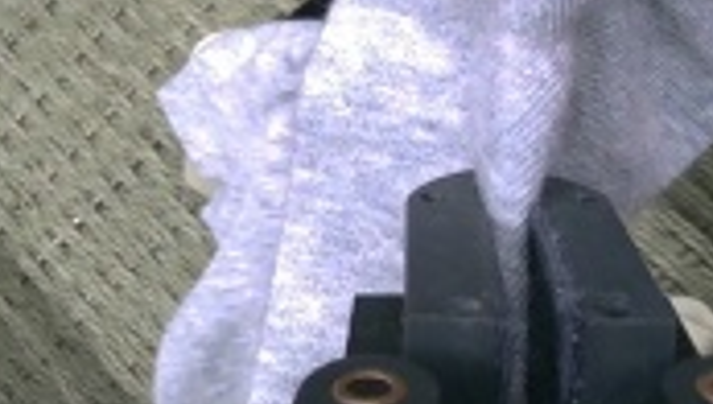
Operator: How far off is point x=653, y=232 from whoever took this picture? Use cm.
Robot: 27.3 cm.
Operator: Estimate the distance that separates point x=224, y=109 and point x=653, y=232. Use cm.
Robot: 13.6 cm.
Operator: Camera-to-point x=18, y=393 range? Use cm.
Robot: 31.8 cm.
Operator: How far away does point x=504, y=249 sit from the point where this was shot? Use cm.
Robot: 9.9 cm.
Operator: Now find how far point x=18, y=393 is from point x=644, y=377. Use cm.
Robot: 28.4 cm.
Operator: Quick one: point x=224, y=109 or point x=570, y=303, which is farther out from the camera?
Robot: Point x=224, y=109.
